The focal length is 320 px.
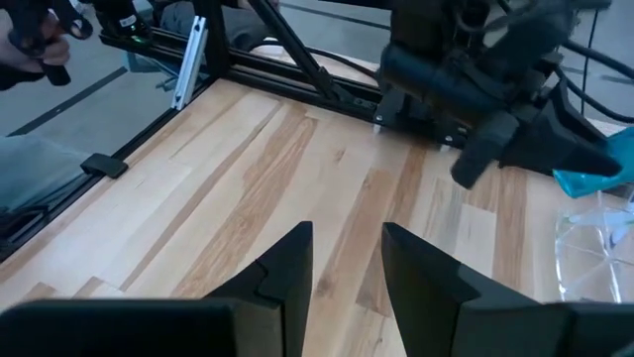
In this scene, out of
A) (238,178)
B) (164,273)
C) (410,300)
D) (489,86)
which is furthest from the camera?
(238,178)

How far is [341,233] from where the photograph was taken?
387 mm

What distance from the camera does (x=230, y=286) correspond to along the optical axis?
0.211 ft

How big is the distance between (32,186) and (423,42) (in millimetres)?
791

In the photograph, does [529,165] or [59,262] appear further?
[59,262]

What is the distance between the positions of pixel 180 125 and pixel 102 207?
169 mm

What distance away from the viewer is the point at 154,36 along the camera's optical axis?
652mm

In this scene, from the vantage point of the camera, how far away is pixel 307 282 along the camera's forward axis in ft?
0.292

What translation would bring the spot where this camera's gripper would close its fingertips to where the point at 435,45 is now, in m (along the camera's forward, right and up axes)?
(0.155, 0.087, 0.129)

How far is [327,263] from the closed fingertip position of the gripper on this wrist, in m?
0.263

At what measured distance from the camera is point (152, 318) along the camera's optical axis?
0.113 feet

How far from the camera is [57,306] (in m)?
0.035

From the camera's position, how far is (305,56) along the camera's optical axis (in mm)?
499

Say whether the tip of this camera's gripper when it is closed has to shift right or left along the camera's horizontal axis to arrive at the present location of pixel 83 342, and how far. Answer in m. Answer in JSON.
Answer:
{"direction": "left", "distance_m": 0.037}

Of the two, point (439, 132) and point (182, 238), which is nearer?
point (182, 238)

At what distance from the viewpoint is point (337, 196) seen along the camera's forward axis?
424mm

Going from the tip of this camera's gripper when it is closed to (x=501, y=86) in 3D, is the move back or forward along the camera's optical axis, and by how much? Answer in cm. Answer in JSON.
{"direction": "forward", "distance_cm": 15.1}

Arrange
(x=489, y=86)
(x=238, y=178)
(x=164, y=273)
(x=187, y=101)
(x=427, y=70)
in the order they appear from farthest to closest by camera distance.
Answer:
(x=187, y=101) > (x=238, y=178) > (x=164, y=273) > (x=427, y=70) > (x=489, y=86)

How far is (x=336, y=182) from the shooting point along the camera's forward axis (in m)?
0.439

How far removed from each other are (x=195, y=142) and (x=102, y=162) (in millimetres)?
124

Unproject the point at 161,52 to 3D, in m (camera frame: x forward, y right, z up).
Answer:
(0.620, -0.302, 0.247)

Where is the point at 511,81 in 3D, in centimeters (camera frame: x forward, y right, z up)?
(25.9, 15.8, 7.9)

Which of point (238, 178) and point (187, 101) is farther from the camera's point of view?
point (187, 101)

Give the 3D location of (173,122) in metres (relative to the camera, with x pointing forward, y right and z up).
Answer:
(0.507, -0.228, 0.090)

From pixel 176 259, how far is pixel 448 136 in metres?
0.402

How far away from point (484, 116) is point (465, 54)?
5.6 centimetres

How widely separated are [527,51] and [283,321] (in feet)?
0.899
